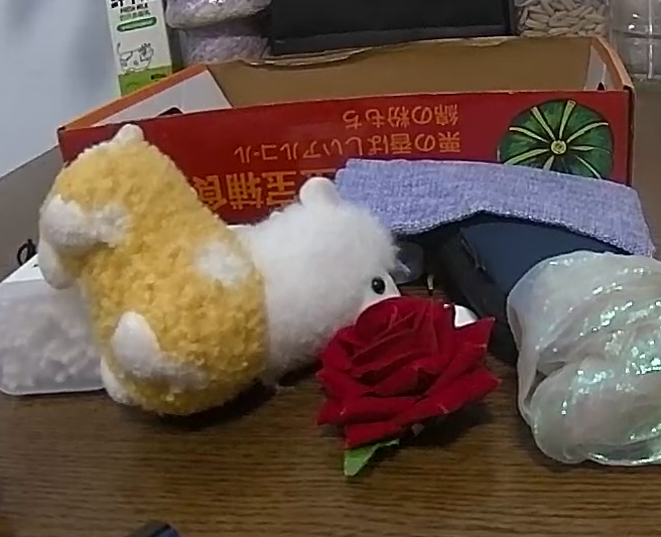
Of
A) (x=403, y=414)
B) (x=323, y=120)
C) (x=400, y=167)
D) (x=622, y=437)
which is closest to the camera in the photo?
(x=622, y=437)

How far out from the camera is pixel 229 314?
239mm

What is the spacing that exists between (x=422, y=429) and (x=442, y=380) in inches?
0.97

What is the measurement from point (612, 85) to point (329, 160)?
169 millimetres

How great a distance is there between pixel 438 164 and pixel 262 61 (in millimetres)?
311

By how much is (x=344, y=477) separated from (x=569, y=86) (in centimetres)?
43.8

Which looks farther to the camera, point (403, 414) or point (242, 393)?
point (242, 393)

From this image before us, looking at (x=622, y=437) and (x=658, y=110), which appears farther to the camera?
(x=658, y=110)

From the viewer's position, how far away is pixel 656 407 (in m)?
0.189

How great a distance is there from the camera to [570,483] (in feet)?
0.660

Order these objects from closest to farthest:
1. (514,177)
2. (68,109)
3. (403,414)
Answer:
(403,414) < (514,177) < (68,109)

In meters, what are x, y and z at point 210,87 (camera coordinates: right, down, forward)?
(-0.104, -0.154, 0.621)

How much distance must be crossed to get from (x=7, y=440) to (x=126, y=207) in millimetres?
105

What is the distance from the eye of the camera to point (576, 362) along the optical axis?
0.195 metres

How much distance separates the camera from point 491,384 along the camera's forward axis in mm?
219

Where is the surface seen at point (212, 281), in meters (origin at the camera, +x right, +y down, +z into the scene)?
(-0.038, 0.004, 0.240)

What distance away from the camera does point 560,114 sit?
35.6cm

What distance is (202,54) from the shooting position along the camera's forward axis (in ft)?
2.818

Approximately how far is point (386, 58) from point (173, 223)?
1.266 feet

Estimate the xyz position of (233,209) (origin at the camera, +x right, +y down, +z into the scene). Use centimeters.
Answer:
(-5.5, -3.4, 42.4)

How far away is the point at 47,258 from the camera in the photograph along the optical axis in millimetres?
258

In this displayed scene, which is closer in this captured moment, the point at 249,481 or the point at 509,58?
the point at 249,481

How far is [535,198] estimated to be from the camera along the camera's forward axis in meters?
0.306
